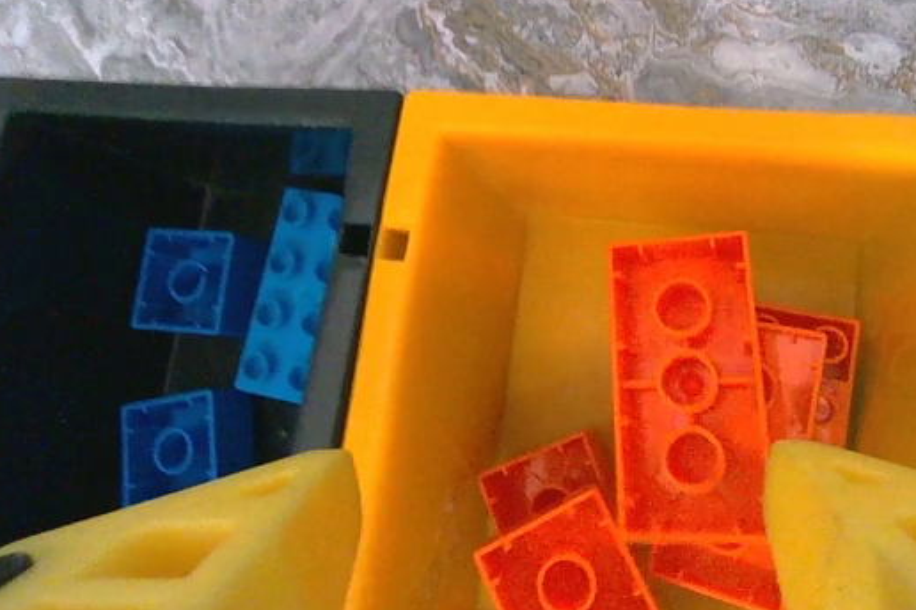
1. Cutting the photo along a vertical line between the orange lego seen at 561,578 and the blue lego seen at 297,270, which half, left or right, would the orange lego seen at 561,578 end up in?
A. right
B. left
A.
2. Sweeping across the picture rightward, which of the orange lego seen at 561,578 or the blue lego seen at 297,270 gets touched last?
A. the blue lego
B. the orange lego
B.
